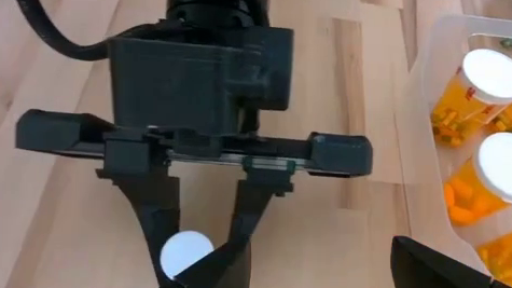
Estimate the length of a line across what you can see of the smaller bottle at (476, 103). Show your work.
Actual size ≈ 4.0 cm
Edge pixels: (454, 76), (490, 119)
Size in pixels = √((490 - 454)² + (119 - 76)²) = 56 px
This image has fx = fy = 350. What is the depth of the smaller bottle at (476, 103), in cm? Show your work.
Depth = focal length · actual size / size in pixels = 350 · 4.0 / 56 = 25.0 cm
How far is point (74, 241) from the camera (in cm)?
22.8
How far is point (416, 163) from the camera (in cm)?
27.6
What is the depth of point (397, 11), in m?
0.359
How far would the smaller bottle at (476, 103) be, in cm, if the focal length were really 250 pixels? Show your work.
Depth = focal length · actual size / size in pixels = 250 · 4.0 / 56 = 17.9 cm
